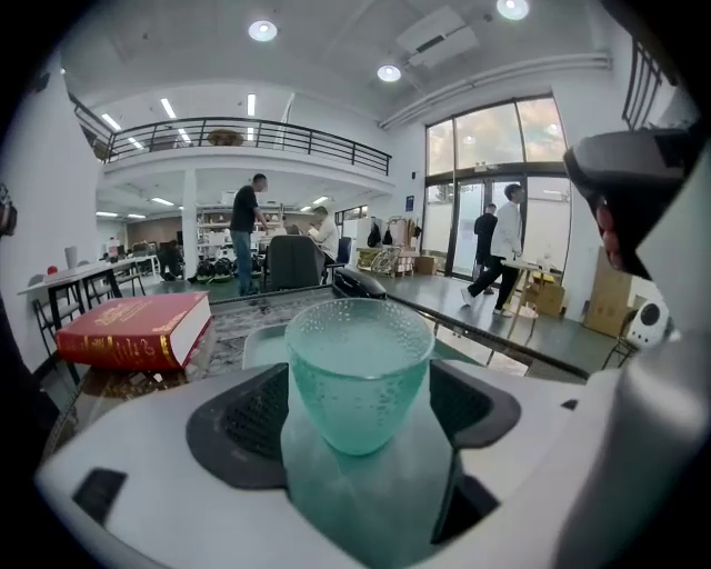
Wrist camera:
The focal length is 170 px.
Prompt: Say the depth of the spot at (252,147). In feet, please. Answer in a sentence.
Response: The depth is 8.3 ft.

Prompt: the spot at (462,169) further than 4.2 ft from cam
Response: yes

Prompt: What's the depth of the spot at (481,246) in this frame, in feet? Tell me briefly.
Response: Maybe 8.8 ft.

Prompt: How far back from the lens is the spot at (359,171), in feet? Tell me briefly.
Response: About 12.8 ft from the camera.

